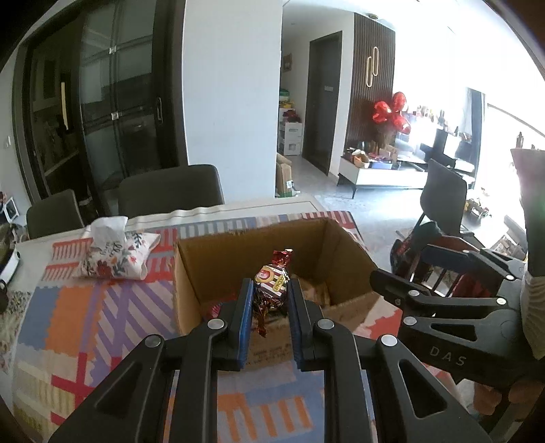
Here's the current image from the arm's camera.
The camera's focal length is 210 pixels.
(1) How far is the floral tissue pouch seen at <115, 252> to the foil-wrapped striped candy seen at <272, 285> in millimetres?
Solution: 406 mm
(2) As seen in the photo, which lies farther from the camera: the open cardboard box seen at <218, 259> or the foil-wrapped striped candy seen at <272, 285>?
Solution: the open cardboard box
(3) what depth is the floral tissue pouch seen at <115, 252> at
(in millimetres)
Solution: 356 mm
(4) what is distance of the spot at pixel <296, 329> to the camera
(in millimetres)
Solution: 81 mm
